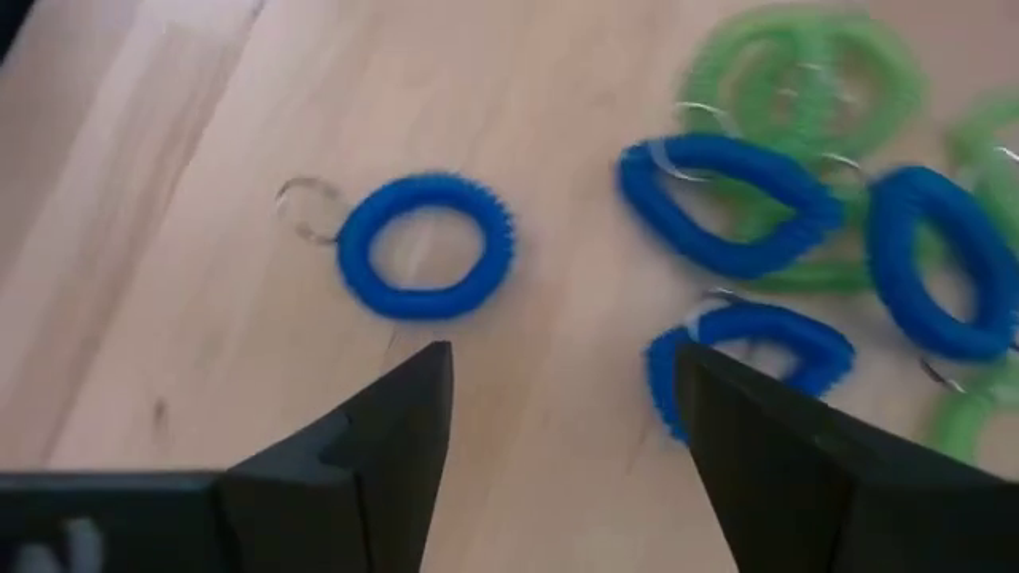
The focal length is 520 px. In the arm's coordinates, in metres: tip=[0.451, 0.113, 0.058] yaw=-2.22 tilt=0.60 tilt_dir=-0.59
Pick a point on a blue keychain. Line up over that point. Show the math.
Blue keychain: pixel (752, 320)
Spot straight below the gripper: (550, 386)
Offset right in the picture ≈ 0.059 m
Offset up in the picture ≈ 0.018 m
Picture right, in the arm's axes = (cos(yaw), sin(yaw)) = (cos(-2.22), sin(-2.22)) = (-0.605, -0.797)
Picture up, in the arm's axes = (-sin(yaw), cos(yaw)) = (0.797, -0.605)
Move = offset right × picture right + offset up × picture up = 0.059 × (-0.605, -0.797) + 0.018 × (0.797, -0.605) = (-0.021, -0.058) m
Target = tip + move = (0.451, 0.113) + (-0.021, -0.058) = (0.430, 0.055) m
Distance to move = √((-0.021)² + (-0.058)²) = 0.062 m
Lined up already (within 0.02 m)? 0.062 ≥ 0.02, so no
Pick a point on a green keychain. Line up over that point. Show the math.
Green keychain: pixel (967, 406)
Spot straight below the gripper: (550, 386)
Offset right in the picture ≈ 0.118 m
Offset up in the picture ≈ -0.006 m
Picture right, in the arm's axes = (cos(yaw), sin(yaw)) = (cos(-2.22), sin(-2.22)) = (-0.605, -0.797)
Picture up, in the arm's axes = (-sin(yaw), cos(yaw)) = (0.797, -0.605)
Move = offset right × picture right + offset up × picture up = 0.118 × (-0.605, -0.797) + (-0.006) × (0.797, -0.605) = (-0.076, -0.090) m
Target = tip + move = (0.451, 0.113) + (-0.076, -0.090) = (0.375, 0.023) m
Distance to move = √((-0.076)² + (-0.090)²) = 0.118 m
Lined up already (within 0.02 m)? 0.118 ≥ 0.02, so no
